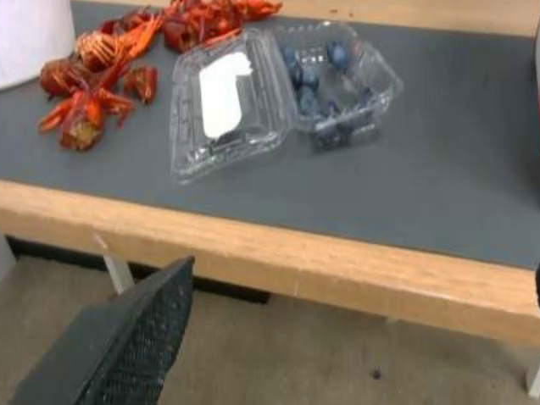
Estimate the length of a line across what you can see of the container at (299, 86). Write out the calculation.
Actual span ≈ 21.3 cm
Edges: (171, 116), (389, 66)
Span in the image = √((389 - 171)² + (116 - 66)²) = 224 px
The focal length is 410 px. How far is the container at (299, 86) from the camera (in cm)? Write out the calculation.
Depth = focal length · actual span / span in the image = 410 · 21.3 / 224 = 39.0 cm
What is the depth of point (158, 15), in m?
0.56
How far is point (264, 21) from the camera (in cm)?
61.1
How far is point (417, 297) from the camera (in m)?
0.27
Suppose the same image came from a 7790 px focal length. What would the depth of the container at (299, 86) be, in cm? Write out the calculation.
Depth = focal length · actual span / span in the image = 7790 · 21.3 / 224 = 740.7 cm
